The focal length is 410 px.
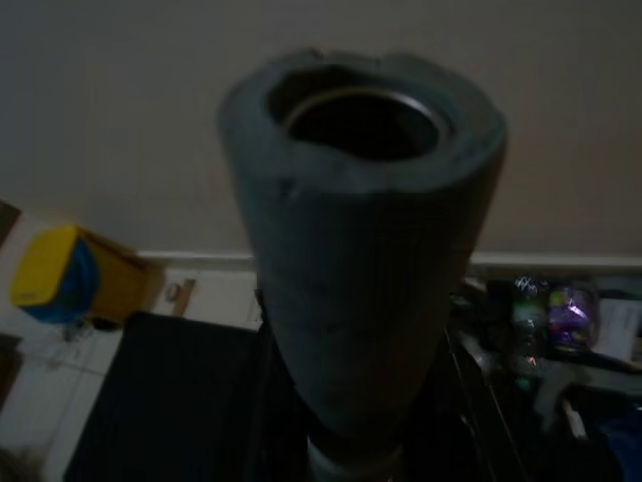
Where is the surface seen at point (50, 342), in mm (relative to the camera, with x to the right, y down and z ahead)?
(-725, 271, 1073)

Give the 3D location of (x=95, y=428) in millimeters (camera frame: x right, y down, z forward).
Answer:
(-518, 427, 919)

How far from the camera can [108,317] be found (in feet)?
3.192

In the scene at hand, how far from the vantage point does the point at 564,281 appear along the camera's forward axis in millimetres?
635

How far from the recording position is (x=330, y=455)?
0.073 metres

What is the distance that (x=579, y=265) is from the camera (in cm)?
61.1

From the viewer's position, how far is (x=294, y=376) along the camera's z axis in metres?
0.063

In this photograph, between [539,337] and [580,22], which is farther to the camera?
[539,337]

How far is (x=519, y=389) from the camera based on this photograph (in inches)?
24.39

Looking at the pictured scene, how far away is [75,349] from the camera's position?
3.388ft

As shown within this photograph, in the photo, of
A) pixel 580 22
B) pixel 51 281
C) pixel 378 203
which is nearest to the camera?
pixel 378 203

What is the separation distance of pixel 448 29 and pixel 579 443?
584 mm

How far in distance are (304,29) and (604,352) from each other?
0.603m

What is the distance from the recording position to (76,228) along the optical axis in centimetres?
91.2

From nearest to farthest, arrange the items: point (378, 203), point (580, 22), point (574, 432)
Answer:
1. point (378, 203)
2. point (580, 22)
3. point (574, 432)

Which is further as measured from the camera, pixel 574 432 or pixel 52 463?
pixel 52 463

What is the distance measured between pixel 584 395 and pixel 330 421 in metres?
0.678

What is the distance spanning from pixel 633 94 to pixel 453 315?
427mm

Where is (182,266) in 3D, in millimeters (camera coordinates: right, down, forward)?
(-348, 63, 1003)

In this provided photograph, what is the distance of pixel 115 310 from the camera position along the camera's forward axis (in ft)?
3.215

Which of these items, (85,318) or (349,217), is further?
(85,318)

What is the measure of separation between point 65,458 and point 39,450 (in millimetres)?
89

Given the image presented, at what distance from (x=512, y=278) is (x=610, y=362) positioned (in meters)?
0.178
